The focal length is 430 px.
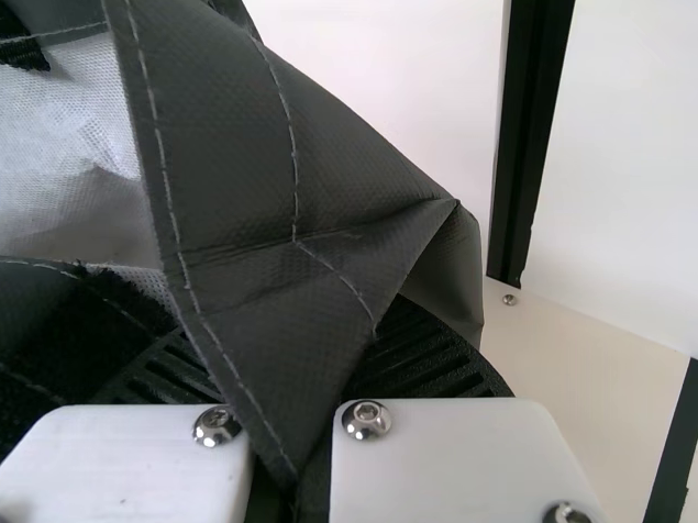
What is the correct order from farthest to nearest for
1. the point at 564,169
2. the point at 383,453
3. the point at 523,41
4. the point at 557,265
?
the point at 557,265 → the point at 564,169 → the point at 523,41 → the point at 383,453

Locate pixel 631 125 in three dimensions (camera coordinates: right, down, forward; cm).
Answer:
(18.9, -9.1, 28.6)

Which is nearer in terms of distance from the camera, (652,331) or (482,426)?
(482,426)

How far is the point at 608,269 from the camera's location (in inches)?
14.75

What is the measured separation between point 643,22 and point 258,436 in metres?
0.305

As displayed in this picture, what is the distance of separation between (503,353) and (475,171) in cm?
17.5

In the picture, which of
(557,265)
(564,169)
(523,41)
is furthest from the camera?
(557,265)

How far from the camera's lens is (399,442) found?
0.207 feet

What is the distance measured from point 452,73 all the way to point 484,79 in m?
0.027

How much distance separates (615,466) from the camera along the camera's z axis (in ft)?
1.095

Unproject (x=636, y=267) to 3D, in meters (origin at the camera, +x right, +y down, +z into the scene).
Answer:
(0.240, 0.005, 0.356)

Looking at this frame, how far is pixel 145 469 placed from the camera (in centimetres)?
5.9

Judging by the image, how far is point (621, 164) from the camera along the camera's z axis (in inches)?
12.10

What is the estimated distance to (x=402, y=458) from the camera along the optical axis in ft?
0.200

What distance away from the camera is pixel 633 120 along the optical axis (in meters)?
0.283

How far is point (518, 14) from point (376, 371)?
288mm

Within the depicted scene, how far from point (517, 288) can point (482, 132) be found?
0.599ft

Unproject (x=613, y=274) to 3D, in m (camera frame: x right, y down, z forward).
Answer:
(0.232, 0.011, 0.375)

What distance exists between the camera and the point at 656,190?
305 mm

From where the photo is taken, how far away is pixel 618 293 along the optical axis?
1.265 ft

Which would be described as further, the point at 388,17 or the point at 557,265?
the point at 557,265

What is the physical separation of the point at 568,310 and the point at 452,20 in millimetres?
294
